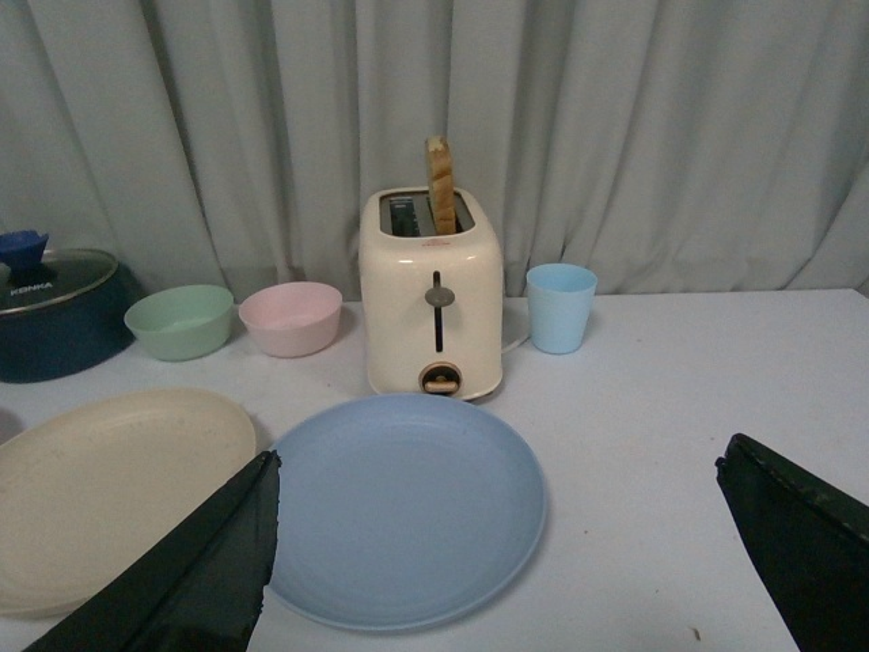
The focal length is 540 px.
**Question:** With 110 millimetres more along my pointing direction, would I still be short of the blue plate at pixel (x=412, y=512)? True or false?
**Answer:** True.

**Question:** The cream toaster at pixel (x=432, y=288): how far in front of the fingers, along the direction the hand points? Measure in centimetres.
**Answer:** 33.1 centimetres in the pointing direction.

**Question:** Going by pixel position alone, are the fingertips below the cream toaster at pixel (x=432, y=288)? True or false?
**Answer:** True.

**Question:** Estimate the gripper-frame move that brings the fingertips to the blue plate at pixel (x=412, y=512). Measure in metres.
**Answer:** It's 0.027 metres to the left, 0.259 metres down and 0.215 metres forward in the gripper's frame.

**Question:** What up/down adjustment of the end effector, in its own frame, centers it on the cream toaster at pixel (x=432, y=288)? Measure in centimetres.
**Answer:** Go 12.4 centimetres down.

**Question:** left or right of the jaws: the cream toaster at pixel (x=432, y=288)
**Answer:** Going by the photo, left.

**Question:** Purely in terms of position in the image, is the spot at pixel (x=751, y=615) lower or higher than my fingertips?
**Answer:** The spot at pixel (x=751, y=615) is lower in the image.

